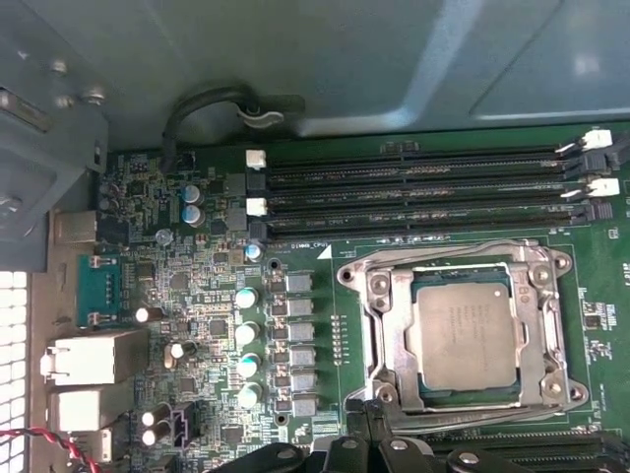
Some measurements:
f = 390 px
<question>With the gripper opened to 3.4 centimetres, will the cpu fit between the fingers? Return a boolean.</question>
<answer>false</answer>
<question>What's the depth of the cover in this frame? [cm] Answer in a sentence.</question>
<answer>The depth is 16.3 centimetres.</answer>
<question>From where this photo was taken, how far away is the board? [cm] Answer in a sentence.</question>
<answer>I'd estimate 17.3 centimetres.</answer>
